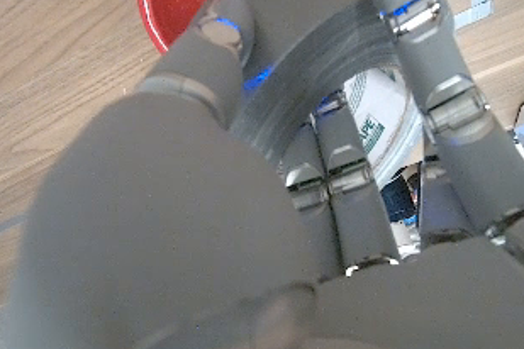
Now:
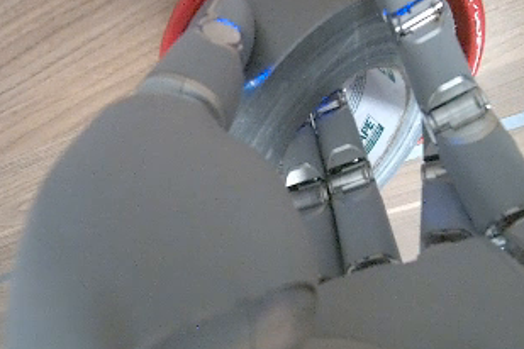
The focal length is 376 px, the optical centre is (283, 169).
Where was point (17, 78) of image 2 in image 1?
out of view
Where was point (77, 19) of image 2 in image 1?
out of view
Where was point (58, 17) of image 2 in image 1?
out of view
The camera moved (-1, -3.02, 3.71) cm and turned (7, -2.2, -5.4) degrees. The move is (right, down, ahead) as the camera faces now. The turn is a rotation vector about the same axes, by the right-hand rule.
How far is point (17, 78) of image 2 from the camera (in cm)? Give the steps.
In image 1: out of view, so can't triangulate
Estimated depth ≈ 24.2 cm
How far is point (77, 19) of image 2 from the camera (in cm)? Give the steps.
In image 1: out of view, so can't triangulate
Estimated depth ≈ 21.3 cm
